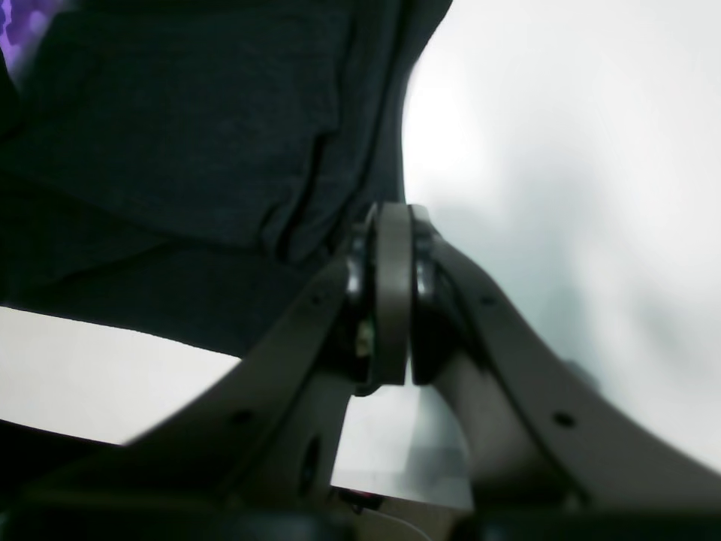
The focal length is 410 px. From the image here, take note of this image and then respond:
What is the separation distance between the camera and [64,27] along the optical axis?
240 mm

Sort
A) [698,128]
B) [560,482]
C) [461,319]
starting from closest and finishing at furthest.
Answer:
[560,482] < [461,319] < [698,128]

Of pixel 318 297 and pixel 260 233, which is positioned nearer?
pixel 318 297

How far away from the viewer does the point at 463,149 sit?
178 mm

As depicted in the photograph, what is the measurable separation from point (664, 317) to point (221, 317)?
0.208 m

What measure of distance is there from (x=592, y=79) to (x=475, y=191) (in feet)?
0.212

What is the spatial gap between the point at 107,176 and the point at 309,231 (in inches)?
4.72

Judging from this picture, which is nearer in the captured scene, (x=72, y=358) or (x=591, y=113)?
(x=591, y=113)

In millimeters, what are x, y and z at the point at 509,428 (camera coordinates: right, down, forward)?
(23, 24, 60)

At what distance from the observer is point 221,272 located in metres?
0.223

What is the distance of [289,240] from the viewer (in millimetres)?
206

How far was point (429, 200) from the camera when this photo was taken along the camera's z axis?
184 mm

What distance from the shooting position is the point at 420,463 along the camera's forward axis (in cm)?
19.6

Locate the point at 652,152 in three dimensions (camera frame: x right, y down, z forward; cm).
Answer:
(11.7, -4.8, 15.4)

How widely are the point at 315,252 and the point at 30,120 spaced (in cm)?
19.1

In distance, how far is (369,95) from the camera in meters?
0.188

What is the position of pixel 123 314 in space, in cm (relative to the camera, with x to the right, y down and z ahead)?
(-13.2, 2.5, 24.4)

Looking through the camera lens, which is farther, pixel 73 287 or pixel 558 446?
pixel 73 287

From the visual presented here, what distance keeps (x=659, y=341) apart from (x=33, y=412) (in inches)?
13.67

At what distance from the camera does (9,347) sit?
0.275m

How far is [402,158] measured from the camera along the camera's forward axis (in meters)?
0.187

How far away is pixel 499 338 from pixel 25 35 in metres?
0.313

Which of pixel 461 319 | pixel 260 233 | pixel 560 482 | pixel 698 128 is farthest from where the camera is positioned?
pixel 260 233
